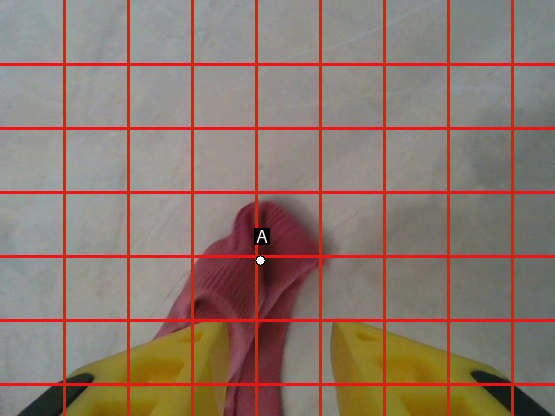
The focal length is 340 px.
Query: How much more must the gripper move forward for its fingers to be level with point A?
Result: 39 millimeters
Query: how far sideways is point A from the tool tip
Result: left: 7 millimeters
